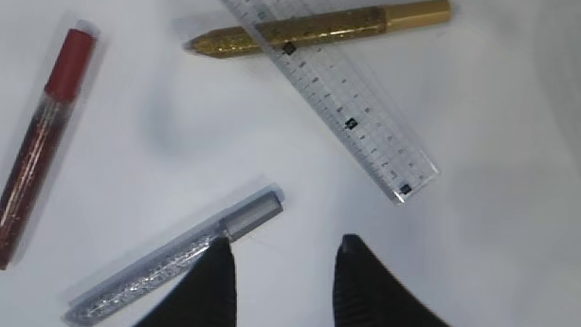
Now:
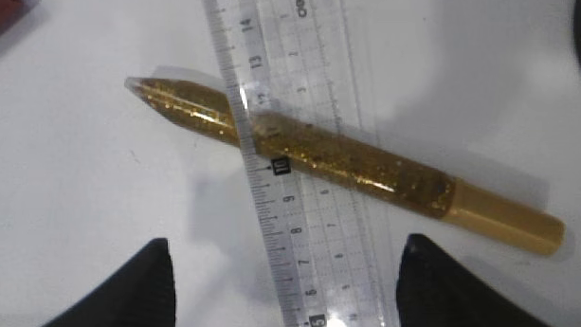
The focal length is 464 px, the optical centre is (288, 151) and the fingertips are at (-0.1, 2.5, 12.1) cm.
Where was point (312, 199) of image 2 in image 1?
[315, 57]
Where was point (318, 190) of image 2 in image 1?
[316, 51]
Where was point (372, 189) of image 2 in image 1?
[342, 35]
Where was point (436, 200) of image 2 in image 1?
[377, 22]
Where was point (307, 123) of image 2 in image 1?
[291, 17]
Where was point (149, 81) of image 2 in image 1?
[194, 40]
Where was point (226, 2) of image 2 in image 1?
out of view
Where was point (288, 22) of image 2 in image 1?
out of view
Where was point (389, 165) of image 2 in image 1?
[344, 16]
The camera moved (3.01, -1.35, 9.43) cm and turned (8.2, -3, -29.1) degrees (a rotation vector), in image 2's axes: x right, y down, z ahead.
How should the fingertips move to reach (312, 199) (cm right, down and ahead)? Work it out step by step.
Match in image 1: (315, 57)
Lens distortion: small
With the camera's turn undone = (315, 57) rotated by (-8.2, 3, 29.1) degrees = (363, 152)
Disparity in x = 363 - 312 = 51 px
Pixels from centre = 363 - 288 = 75 px
Depth = (focal length · move right - pixels from centre · move ahead) / disparity = (464 · 3.01 - 75 · 9.43) / 51 = (1396.64 - 707.25) / 51 = 689.39 / 51 = 13.5 cm
Right of the camera = (x - centre x) · depth / focal length = (312 - 288) · 13.5 / 464 = 0.7 cm
Down from the camera = (y - centre y) · depth / focal length = (199 - 151) · 13.5 / 464 = 1.4 cm
From the fingertips = (right, down, depth) - fingertips = (0.7, 1.4, 13.5) - (-0.1, 2.5, 12.1) = (0.8, -1.1, 1.4) cm
Between the fingers? no
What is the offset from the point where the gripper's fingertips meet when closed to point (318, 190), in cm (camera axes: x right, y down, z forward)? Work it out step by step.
Match in image 1: (316, 51)
Lens distortion: small
With the camera's turn undone = (316, 51) rotated by (-8.2, 3, 29.1) degrees = (367, 147)
Disparity in x = 367 - 318 = 49 px
Pixels from centre = 367 - 288 = 79 px
Depth = (focal length · move right - pixels from centre · move ahead) / disparity = (464 · 3.01 - 79 · 9.43) / 49 = (1396.64 - 744.97) / 49 = 651.67 / 49 = 13.3 cm
Right of the camera = (x - centre x) · depth / focal length = (318 - 288) · 13.3 / 464 = 0.9 cm
Down from the camera = (y - centre y) · depth / focal length = (190 - 151) · 13.3 / 464 = 1.1 cm
From the fingertips = (right, down, depth) - fingertips = (0.9, 1.1, 13.3) - (-0.1, 2.5, 12.1) = (1.0, -1.4, 1.2) cm
Between the fingers? no
